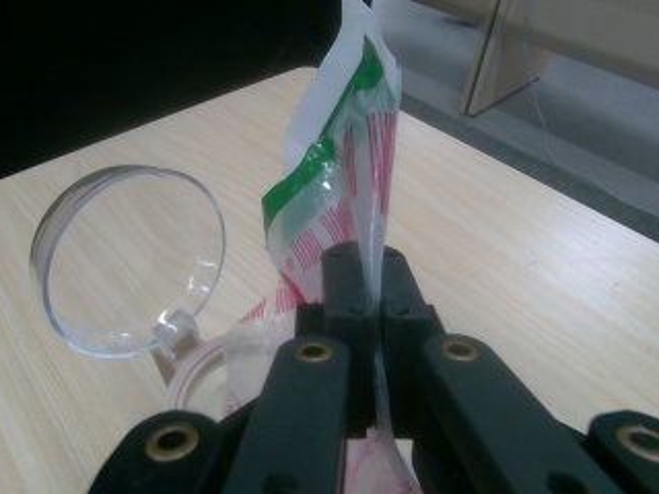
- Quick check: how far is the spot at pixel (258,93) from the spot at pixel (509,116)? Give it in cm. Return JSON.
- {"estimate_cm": 150.2}
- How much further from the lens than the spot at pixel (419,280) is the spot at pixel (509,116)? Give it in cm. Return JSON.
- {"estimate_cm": 142.2}
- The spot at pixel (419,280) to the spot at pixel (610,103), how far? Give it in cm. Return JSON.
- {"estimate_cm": 199.9}
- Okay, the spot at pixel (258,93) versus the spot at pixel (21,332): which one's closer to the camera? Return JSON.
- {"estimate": "spot at pixel (21,332)"}
